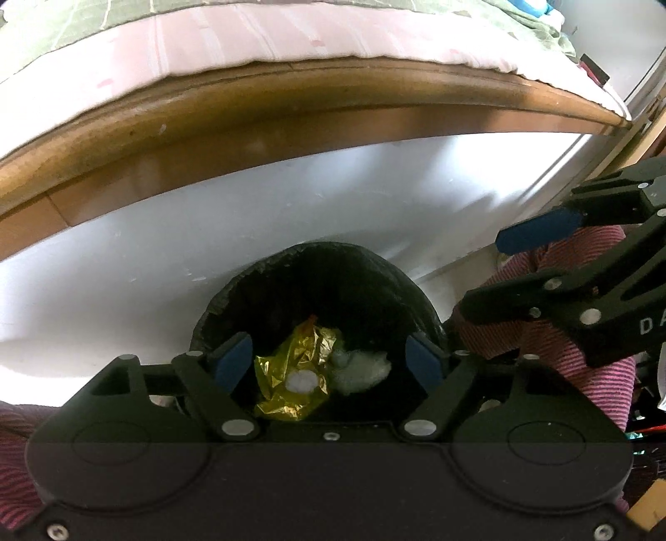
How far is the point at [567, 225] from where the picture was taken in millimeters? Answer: Estimated at 130 millimetres.
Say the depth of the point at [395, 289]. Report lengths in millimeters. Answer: Roughly 342 millimetres from the viewpoint.
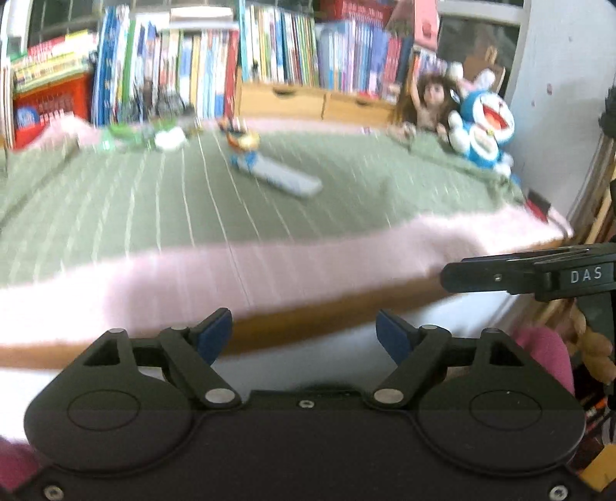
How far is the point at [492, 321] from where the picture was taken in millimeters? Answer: Estimated at 654 millimetres.
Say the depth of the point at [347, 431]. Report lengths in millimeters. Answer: Roughly 50 millimetres from the viewpoint.
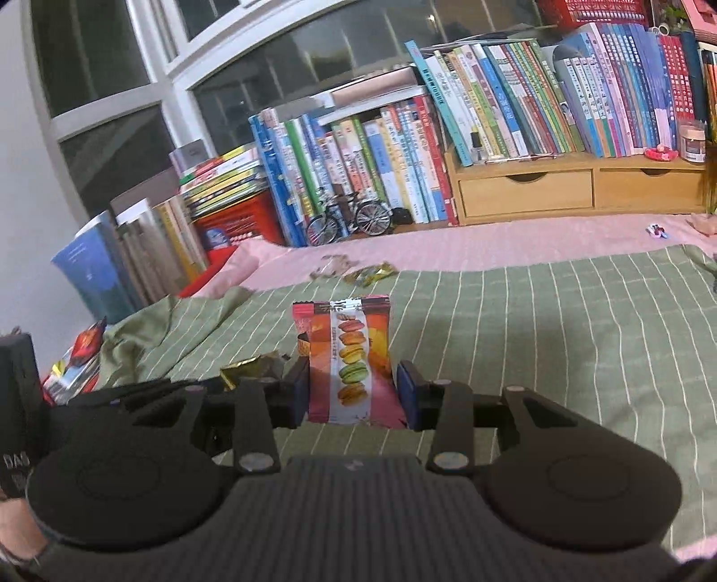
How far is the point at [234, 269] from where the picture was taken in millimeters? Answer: Estimated at 630 millimetres.
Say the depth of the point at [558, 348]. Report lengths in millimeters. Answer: Roughly 257 millimetres from the viewpoint.
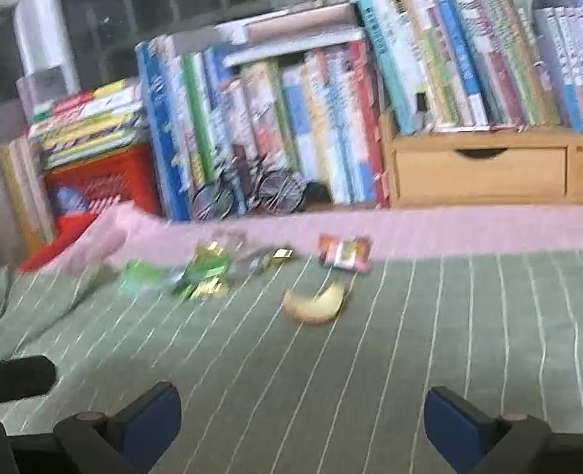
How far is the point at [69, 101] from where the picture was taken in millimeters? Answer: Estimated at 733 millimetres.
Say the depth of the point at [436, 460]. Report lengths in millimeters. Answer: Roughly 256 millimetres from the viewpoint.
